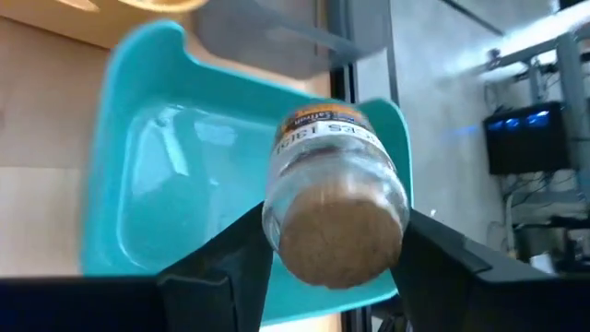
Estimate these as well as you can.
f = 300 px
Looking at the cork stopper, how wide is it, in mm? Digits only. 29
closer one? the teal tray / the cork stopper cork stopper
